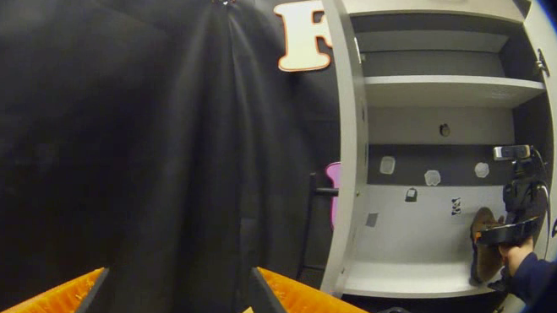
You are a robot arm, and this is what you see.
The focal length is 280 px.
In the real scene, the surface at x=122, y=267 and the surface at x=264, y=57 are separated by 33.4 inches, point to point.
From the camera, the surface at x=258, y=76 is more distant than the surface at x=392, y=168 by 11.0 inches.
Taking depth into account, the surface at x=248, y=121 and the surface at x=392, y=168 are 19.9 inches apart.
